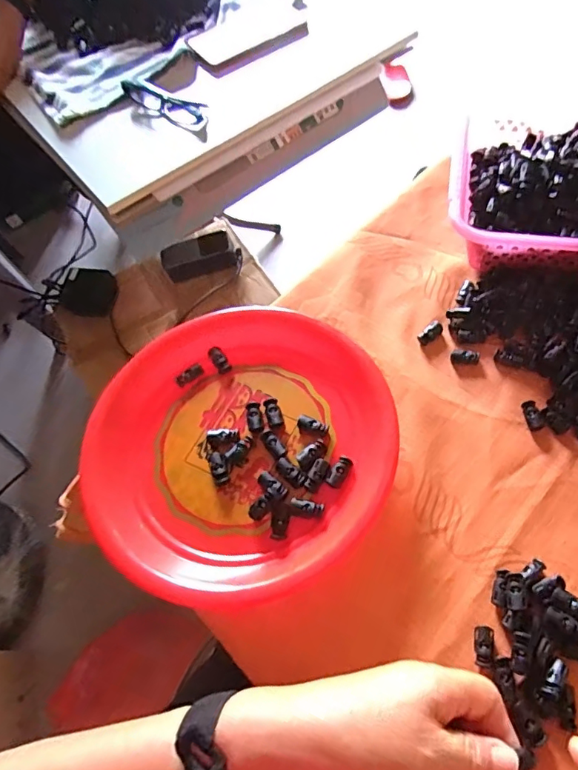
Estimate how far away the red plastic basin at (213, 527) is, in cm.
43.9
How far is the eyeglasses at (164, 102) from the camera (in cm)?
67.7
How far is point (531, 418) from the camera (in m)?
0.455
